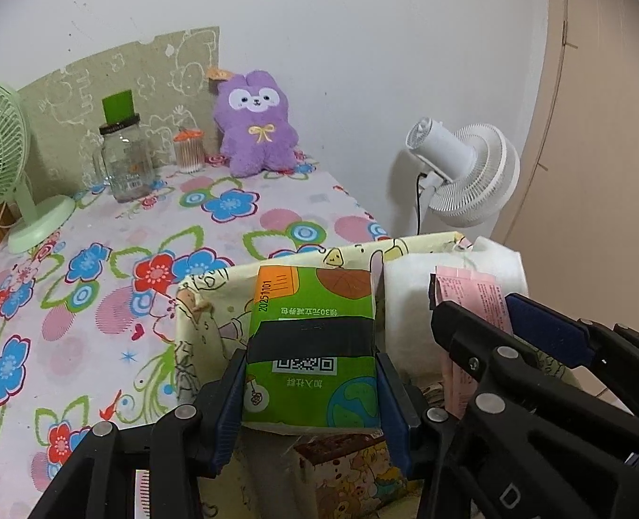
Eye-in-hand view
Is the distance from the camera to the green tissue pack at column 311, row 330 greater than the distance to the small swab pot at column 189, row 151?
No

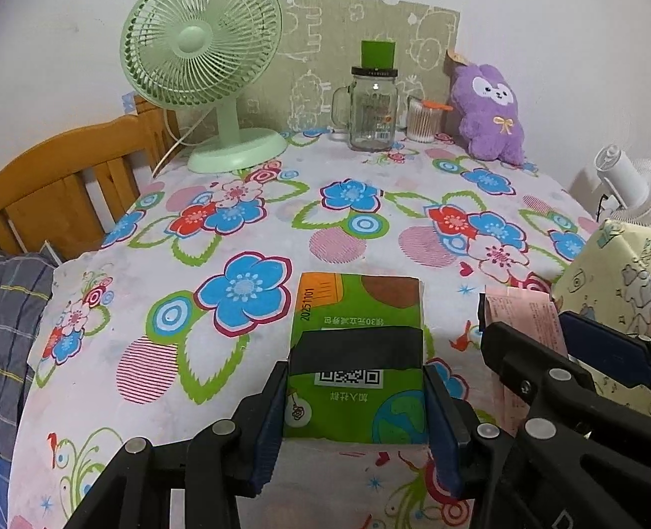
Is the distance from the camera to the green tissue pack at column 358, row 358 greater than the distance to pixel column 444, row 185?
No

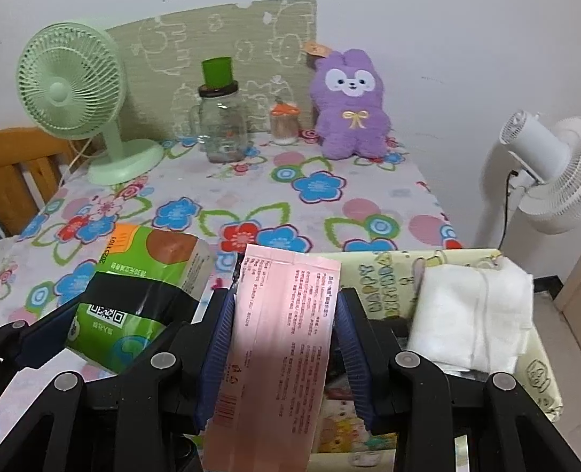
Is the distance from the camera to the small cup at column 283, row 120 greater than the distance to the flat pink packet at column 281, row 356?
Yes

